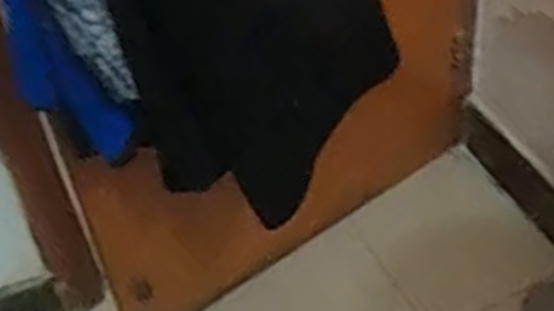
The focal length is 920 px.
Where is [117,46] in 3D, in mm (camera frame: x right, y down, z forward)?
(-188, -129, 1077)

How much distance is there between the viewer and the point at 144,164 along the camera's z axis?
126.6 cm

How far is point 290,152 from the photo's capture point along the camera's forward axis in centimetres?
135.8

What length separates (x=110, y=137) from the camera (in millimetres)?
1221

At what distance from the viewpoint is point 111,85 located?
112.8cm

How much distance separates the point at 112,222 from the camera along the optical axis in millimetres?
1377

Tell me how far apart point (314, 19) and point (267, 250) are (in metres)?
0.611

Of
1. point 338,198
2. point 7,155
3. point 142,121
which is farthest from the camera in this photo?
point 338,198

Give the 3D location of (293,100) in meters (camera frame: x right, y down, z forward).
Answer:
(0.023, -0.079, 1.303)

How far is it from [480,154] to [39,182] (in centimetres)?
93.1

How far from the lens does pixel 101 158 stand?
1.274 m

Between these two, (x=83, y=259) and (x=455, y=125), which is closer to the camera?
(x=83, y=259)

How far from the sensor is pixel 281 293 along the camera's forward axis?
1.734 m

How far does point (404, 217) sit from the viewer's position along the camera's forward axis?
1.769 m

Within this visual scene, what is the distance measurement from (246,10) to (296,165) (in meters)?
0.288

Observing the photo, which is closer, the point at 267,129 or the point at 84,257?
the point at 267,129

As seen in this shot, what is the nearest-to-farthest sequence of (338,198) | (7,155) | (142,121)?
(142,121) < (7,155) < (338,198)

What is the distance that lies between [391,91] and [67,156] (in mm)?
657

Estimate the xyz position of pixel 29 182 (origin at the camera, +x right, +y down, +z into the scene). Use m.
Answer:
(-0.437, 0.047, 1.616)

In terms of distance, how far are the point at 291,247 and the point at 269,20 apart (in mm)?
687

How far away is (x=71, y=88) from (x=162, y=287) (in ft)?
1.703

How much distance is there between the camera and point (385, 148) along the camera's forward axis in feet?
5.868
